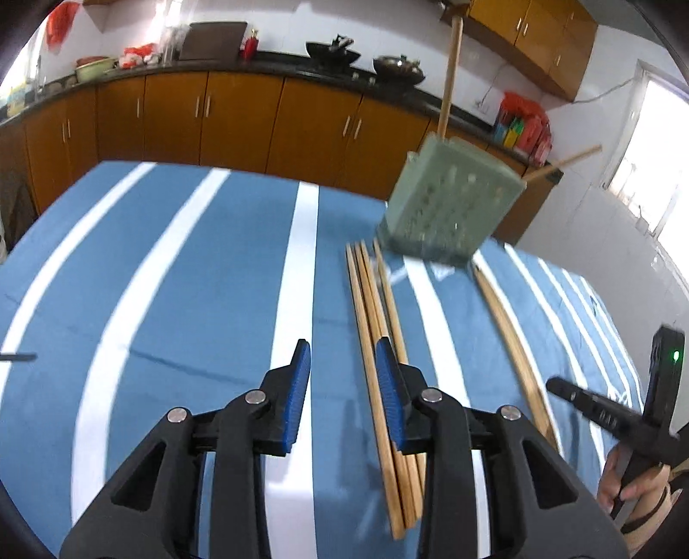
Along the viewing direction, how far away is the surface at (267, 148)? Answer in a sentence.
The surface at (267, 148) is at a depth of 121.2 centimetres.
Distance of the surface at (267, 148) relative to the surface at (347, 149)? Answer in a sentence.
In the real scene, the surface at (347, 149) and the surface at (267, 148) are separated by 41.8 centimetres, point to point.
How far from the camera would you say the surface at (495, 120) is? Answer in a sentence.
The image puts the surface at (495, 120) at a depth of 163.1 centimetres.
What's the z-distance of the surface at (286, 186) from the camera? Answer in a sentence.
The distance between the lens and the surface at (286, 186) is 35.0 centimetres.
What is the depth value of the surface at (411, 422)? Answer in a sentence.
From the lens, the surface at (411, 422) is about 6.9 centimetres away.
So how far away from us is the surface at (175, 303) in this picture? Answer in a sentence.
The surface at (175, 303) sits 17.8 centimetres from the camera.
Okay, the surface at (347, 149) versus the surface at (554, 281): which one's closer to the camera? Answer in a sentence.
Comparing the surface at (347, 149) with the surface at (554, 281), the nearer to the camera is the surface at (554, 281).
